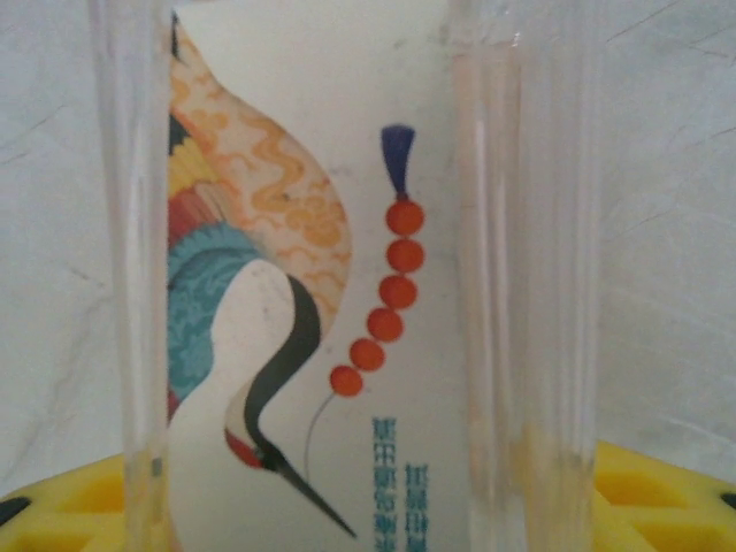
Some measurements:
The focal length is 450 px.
In this image, is point (130, 74) over 4.2 in away from the camera? Return a boolean.
true
In this image, is point (595, 477) over 6 in away from the camera? Return a boolean.
false
In this image, is point (503, 22) over 9.6 in away from the camera? Return a boolean.
false
